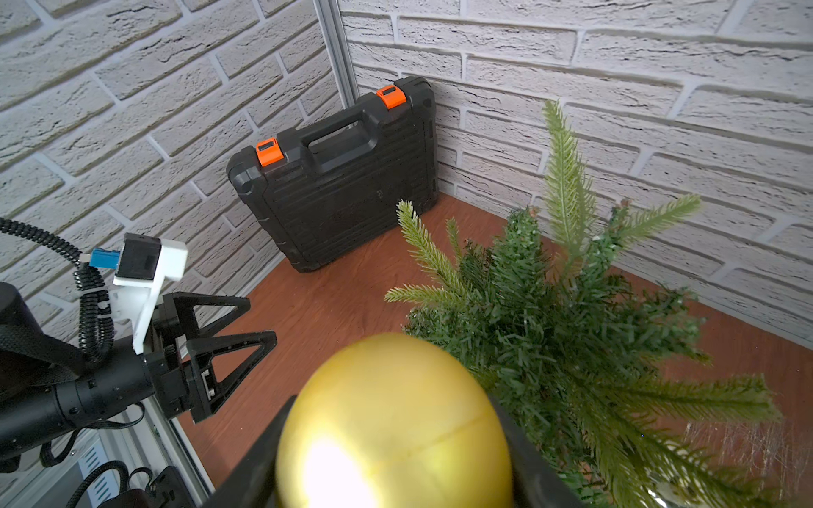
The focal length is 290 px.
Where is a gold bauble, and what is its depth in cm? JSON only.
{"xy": [394, 436], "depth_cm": 6.5}
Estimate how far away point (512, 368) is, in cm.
15.3
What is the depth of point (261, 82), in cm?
56.9
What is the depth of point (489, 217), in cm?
64.8
